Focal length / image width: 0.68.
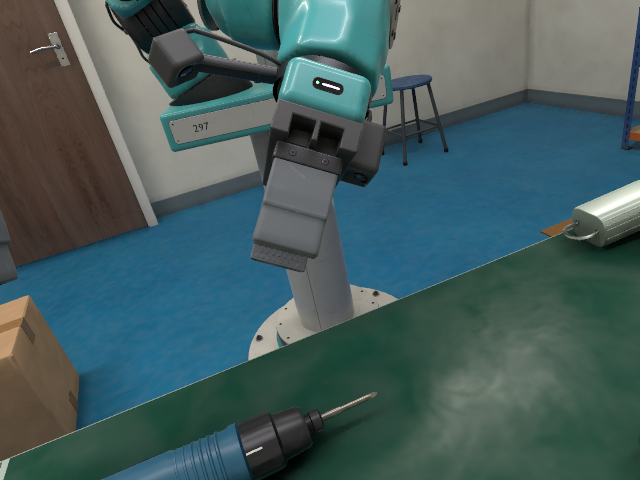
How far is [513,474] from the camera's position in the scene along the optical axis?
8.04 inches

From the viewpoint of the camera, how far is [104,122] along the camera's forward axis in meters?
2.337

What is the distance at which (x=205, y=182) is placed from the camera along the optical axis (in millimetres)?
2759

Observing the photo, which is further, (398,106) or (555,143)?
(398,106)

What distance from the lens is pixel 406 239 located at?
6.271 ft

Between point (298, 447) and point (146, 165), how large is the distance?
8.665ft

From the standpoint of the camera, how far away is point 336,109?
0.851 feet

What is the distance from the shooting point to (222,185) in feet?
9.160

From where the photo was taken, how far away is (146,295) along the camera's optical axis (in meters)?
1.918

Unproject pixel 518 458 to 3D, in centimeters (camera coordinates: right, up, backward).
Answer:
(9.5, -10.5, -21.0)

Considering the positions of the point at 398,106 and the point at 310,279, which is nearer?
the point at 310,279

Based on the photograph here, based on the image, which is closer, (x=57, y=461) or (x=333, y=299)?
(x=57, y=461)

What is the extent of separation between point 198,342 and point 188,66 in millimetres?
1410

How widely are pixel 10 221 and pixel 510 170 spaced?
2.686 metres

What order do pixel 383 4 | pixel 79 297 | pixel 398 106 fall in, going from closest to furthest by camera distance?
1. pixel 383 4
2. pixel 79 297
3. pixel 398 106

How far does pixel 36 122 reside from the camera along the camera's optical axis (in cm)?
222.9

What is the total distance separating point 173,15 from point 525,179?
6.177 ft

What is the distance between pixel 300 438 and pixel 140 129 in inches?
102.80

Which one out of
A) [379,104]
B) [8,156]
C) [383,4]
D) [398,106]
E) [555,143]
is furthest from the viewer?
[398,106]

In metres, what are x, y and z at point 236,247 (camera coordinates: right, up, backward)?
(-0.410, -0.037, -2.159)

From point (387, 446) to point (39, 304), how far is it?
225.1 centimetres

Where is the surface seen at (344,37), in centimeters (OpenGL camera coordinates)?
(1.6, 13.0, -28.3)

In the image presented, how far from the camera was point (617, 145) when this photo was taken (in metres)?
2.354
